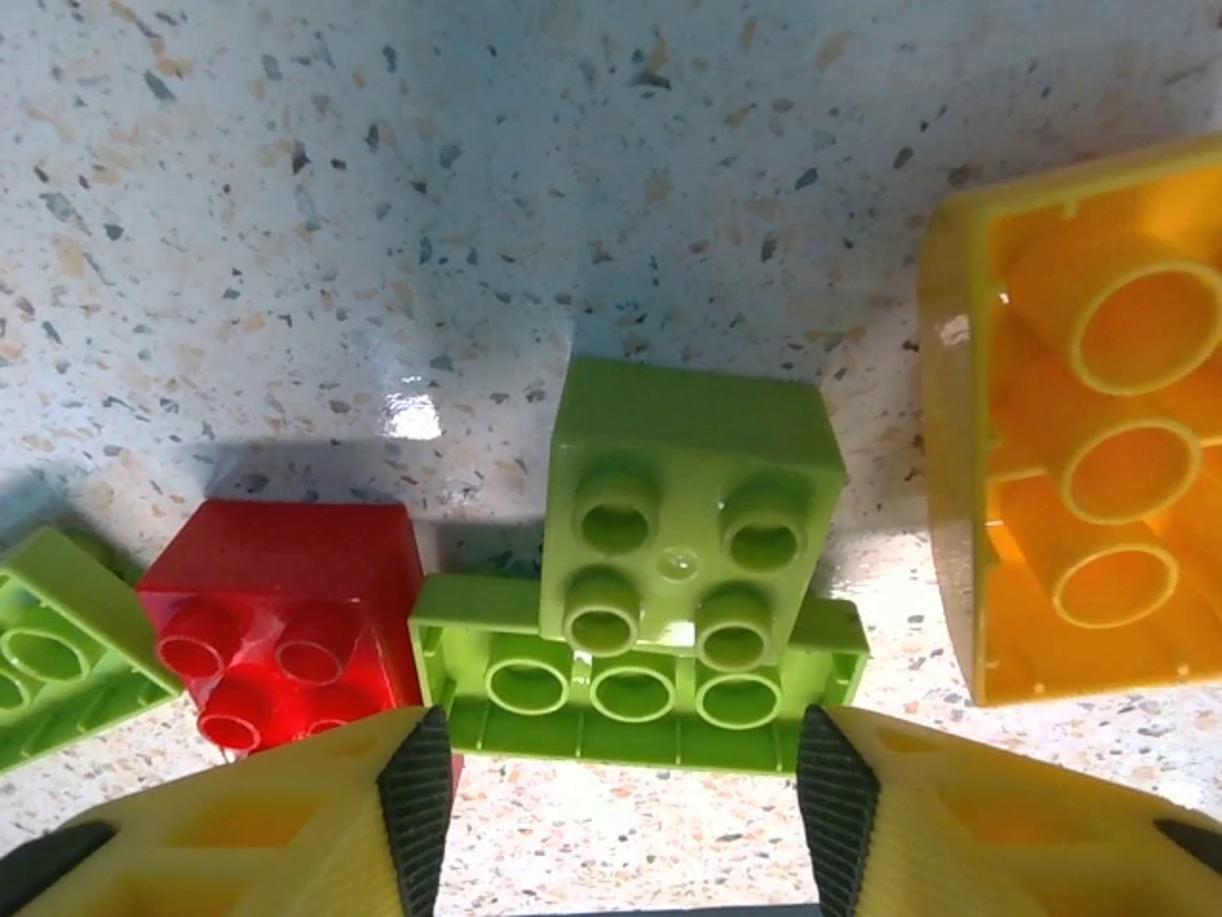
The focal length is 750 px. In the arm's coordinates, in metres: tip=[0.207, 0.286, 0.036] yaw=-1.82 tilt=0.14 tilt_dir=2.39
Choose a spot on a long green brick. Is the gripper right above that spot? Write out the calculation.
Long green brick: at (640, 688)
Where the gripper would land: (631, 649)
Offset right in the picture ≈ 0.001 m
Offset up in the picture ≈ -0.012 m
Picture right, in the arm's axes = (cos(yaw), sin(yaw)) = (cos(-1.82), sin(-1.82)) = (-0.247, -0.969)
Picture up, in the arm's axes = (-sin(yaw), cos(yaw)) = (0.969, -0.247)
Move = offset right × picture right + offset up × picture up = 0.001 × (-0.247, -0.969) + (-0.012) × (0.969, -0.247) = (-0.012, 0.002) m
New position = tip + move = (0.207, 0.286) + (-0.012, 0.002) = (0.195, 0.288) m
Length of the move = √((-0.012)² + 0.002²) = 0.012 m
Lined up (within 0.02 m)? 0.012 < 0.02, so yes
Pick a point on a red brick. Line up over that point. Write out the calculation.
Red brick: at (287, 602)
Where the gripper would land: (631, 649)
Offset right in the picture ≈ -0.044 m
Offset up in the picture ≈ 0.014 m
Picture right, in the arm's axes = (cos(yaw), sin(yaw)) = (cos(-1.82), sin(-1.82)) = (-0.247, -0.969)
Picture up, in the arm's axes = (-sin(yaw), cos(yaw)) = (0.969, -0.247)
Move = offset right × picture right + offset up × picture up = -0.044 × (-0.247, -0.969) + 0.014 × (0.969, -0.247) = (0.024, 0.039) m
New position = tip + move = (0.207, 0.286) + (0.024, 0.039) = (0.231, 0.325) m
Length of the move = √(0.024² + 0.039²) = 0.046 m
Lined up before moving (within 0.02 m)? 0.046 ≥ 0.02, so no
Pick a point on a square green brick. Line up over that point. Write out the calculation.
Square green brick: at (688, 507)
Where the gripper would land: (631, 649)
Offset right in the picture ≈ 0.008 m
Offset up in the picture ≈ 0.031 m
Picture right, in the arm's axes = (cos(yaw), sin(yaw)) = (cos(-1.82), sin(-1.82)) = (-0.247, -0.969)
Picture up, in the arm's axes = (-sin(yaw), cos(yaw)) = (0.969, -0.247)
Move = offset right × picture right + offset up × picture up = 0.008 × (-0.247, -0.969) + 0.031 × (0.969, -0.247) = (0.028, -0.015) m
New position = tip + move = (0.207, 0.286) + (0.028, -0.015) = (0.235, 0.271) m
Length of the move = √(0.028² + (-0.015)²) = 0.032 m
Lined up before moving (within 0.02 m)? 0.032 ≥ 0.02, so no
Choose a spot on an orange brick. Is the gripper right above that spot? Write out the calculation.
Orange brick: at (1079, 488)
Where the gripper would land: (631, 649)
Offset right in the picture ≈ 0.048 m
Offset up in the picture ≈ 0.035 m
Picture right, in the arm's axes = (cos(yaw), sin(yaw)) = (cos(-1.82), sin(-1.82)) = (-0.247, -0.969)
Picture up, in the arm's axes = (-sin(yaw), cos(yaw)) = (0.969, -0.247)
Move = offset right × picture right + offset up × picture up = 0.048 × (-0.247, -0.969) + 0.035 × (0.969, -0.247) = (0.022, -0.055) m
New position = tip + move = (0.207, 0.286) + (0.022, -0.055) = (0.229, 0.231) m
Length of the move = √(0.022² + (-0.055)²) = 0.059 m
Lined up (within 0.02 m)? 0.059 ≥ 0.02, so no
